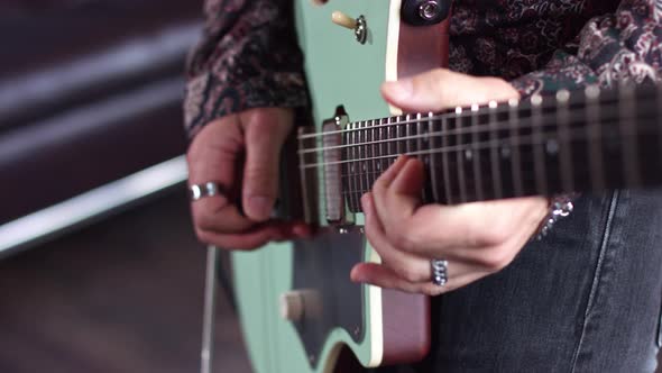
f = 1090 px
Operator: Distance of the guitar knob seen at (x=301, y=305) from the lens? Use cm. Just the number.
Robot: 66.9
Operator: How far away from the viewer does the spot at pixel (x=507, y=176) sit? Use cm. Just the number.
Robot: 38.8
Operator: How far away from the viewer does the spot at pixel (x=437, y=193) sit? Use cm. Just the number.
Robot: 41.9
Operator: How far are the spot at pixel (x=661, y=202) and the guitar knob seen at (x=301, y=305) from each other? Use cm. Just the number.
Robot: 25.5
